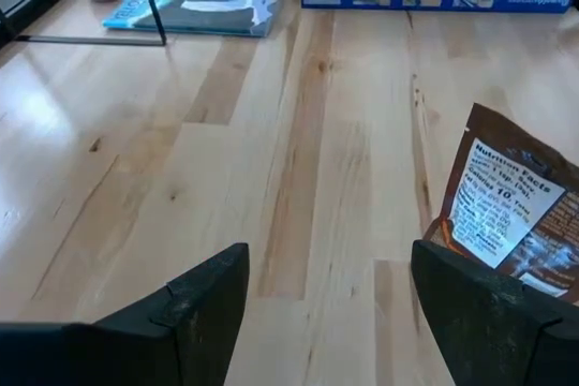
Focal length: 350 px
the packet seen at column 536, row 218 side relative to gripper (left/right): right
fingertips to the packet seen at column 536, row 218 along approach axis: 0.040 m
